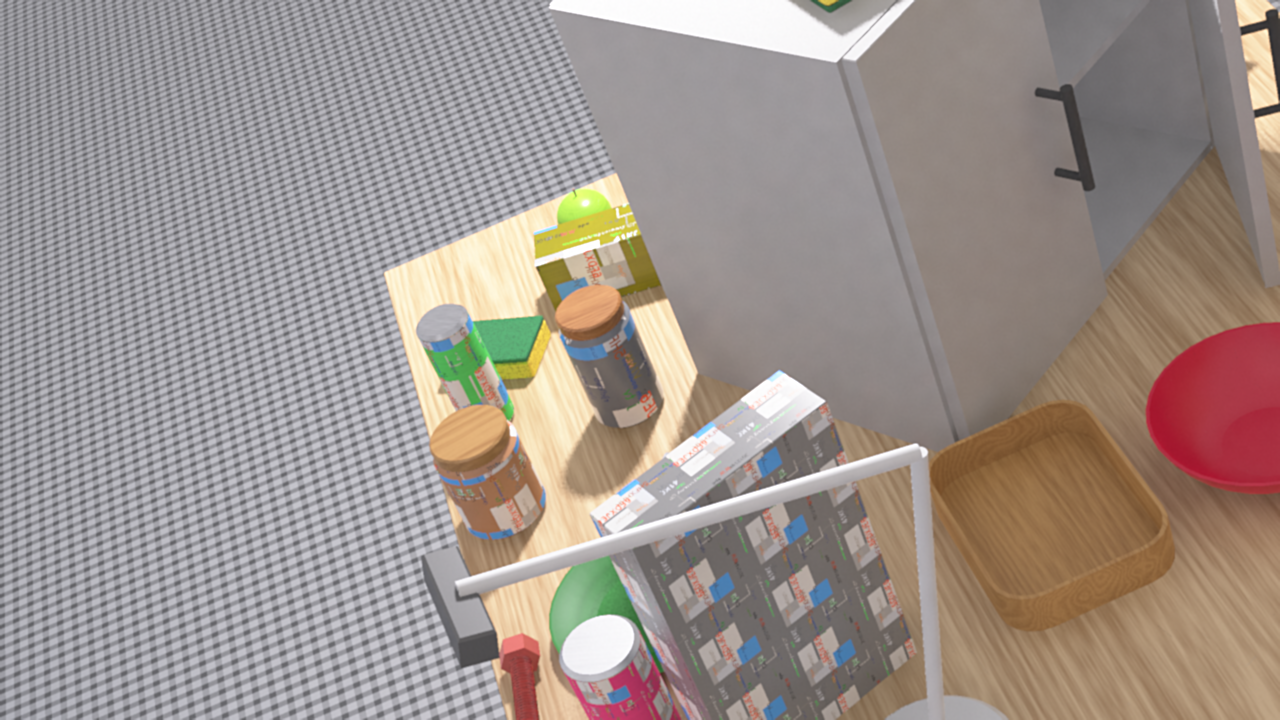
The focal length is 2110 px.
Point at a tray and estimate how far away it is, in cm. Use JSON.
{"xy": [1050, 515], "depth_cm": 174.3}
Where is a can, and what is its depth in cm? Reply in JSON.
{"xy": [461, 359], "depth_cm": 199.0}
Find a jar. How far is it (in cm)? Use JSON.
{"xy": [487, 472], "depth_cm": 188.1}
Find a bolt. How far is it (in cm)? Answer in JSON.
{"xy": [521, 672], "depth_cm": 177.4}
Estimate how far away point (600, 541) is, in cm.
135.0
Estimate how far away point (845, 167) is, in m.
1.647
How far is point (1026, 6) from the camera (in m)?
1.707
